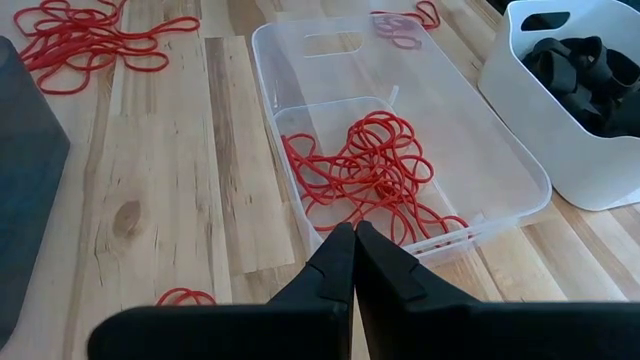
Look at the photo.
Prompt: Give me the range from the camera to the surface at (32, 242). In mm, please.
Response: 202mm

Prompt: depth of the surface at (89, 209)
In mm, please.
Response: 230mm

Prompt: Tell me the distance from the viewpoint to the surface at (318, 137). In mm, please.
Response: 290mm

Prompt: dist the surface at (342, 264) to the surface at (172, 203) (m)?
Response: 0.204m

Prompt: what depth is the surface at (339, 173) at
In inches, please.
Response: 10.3in

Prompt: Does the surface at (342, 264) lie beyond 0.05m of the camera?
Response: yep

